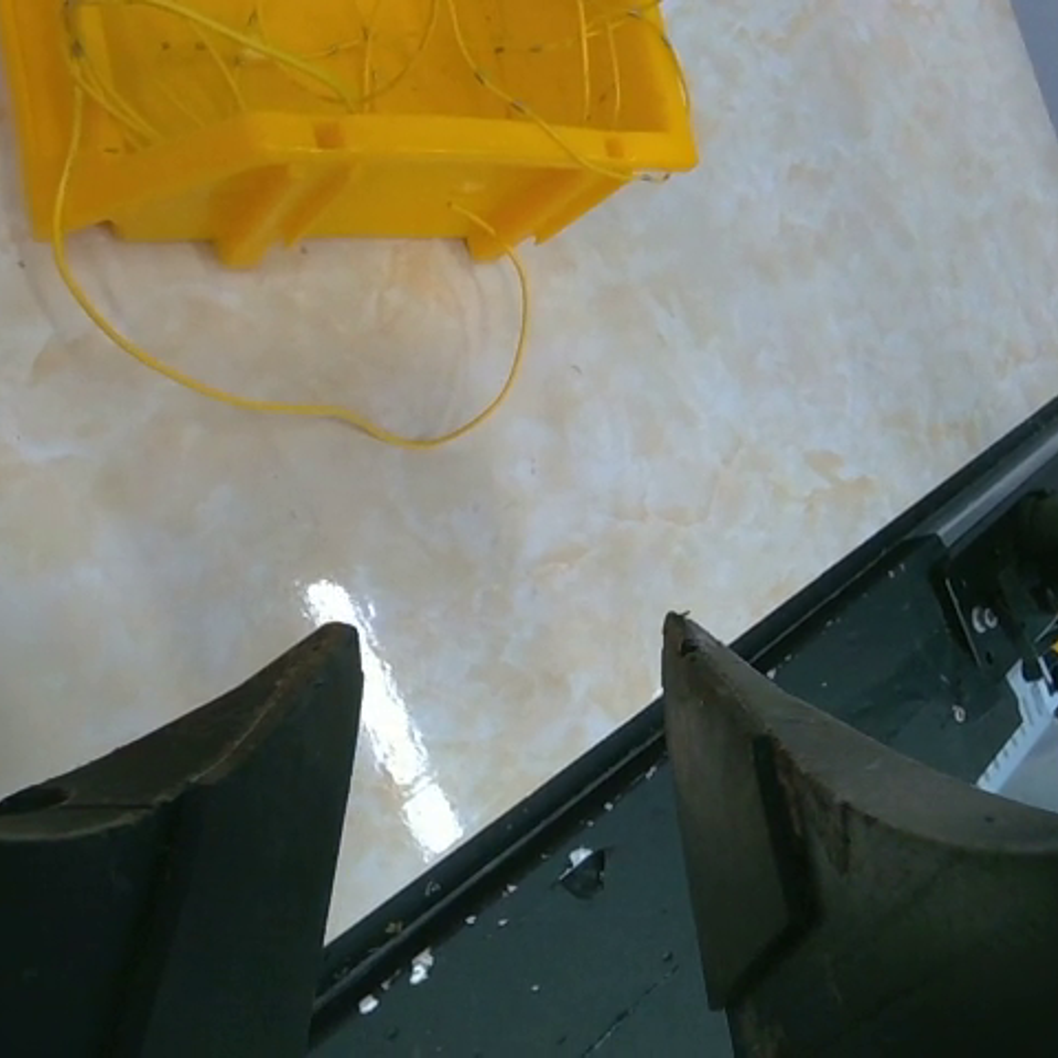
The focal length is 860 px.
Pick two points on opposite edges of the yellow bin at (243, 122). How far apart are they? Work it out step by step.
Physical size ≈ 18.2 cm
Edge pixels: (18, 133), (691, 133)
Size in pixels = 691 - 18 = 673 px
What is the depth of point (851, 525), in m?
0.407
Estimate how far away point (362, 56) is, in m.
0.290
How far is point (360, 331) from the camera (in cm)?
27.8
